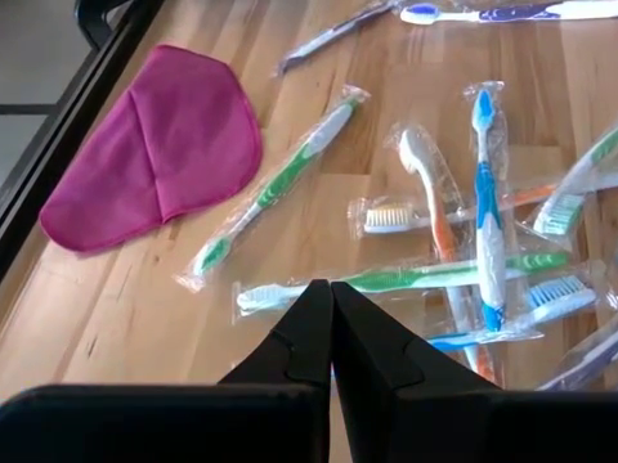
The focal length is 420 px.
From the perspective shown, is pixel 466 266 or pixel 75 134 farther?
pixel 75 134

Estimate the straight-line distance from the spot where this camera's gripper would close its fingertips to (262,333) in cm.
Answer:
15.6

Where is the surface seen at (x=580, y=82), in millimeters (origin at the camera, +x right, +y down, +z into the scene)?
(197, -108, 312)

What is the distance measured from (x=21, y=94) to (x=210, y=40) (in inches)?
88.78

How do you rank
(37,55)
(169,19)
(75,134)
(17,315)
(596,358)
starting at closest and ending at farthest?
1. (596,358)
2. (17,315)
3. (75,134)
4. (169,19)
5. (37,55)

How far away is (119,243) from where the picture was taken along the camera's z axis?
315 mm

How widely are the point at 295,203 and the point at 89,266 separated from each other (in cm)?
16.4

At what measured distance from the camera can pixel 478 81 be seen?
33.1 centimetres

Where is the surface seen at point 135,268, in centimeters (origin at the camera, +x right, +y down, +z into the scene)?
(-12.7, 2.7, 30.0)

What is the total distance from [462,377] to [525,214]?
23.3 cm

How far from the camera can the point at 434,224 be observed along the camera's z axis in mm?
267

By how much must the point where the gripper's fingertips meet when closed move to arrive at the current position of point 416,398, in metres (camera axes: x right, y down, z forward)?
(0.009, 0.001, -0.056)

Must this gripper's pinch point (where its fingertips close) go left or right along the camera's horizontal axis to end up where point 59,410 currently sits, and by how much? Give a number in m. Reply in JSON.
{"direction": "left", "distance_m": 0.026}

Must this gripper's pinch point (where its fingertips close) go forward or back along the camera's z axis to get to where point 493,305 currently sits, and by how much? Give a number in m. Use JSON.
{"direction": "forward", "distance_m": 0.116}

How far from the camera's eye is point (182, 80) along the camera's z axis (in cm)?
36.9

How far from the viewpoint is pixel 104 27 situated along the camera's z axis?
0.472 meters

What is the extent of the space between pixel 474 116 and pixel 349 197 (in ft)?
0.364

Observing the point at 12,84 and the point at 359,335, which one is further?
the point at 12,84

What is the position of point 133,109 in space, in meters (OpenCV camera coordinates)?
(-0.152, -0.105, 0.353)

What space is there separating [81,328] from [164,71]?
0.232 meters

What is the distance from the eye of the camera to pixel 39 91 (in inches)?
82.59

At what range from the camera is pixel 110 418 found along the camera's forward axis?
1.35 inches

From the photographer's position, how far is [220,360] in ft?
0.826

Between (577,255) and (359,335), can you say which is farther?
(577,255)

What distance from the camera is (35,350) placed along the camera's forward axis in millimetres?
280

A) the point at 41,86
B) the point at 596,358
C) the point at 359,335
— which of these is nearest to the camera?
the point at 359,335

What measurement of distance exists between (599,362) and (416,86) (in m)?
0.231
